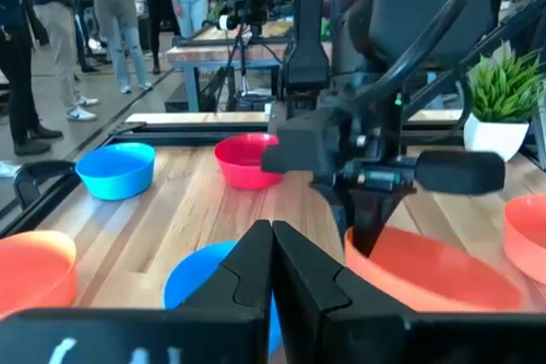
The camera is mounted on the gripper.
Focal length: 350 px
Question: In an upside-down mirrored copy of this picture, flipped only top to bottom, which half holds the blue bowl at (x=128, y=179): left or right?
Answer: left

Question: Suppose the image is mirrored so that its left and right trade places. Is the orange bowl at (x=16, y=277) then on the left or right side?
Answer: right

